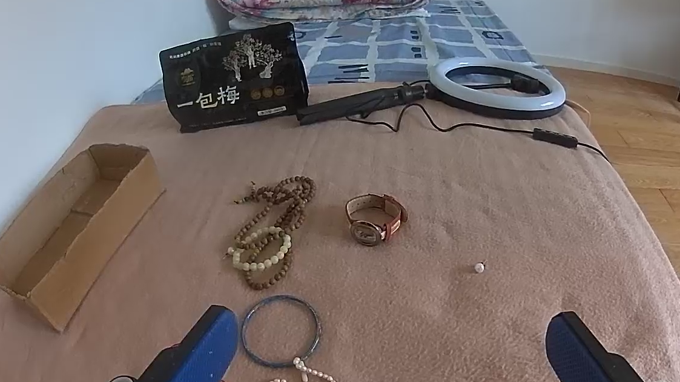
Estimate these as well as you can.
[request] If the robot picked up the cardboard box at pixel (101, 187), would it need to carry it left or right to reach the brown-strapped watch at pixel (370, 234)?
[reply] right
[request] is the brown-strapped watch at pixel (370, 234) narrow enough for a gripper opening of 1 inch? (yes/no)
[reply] no
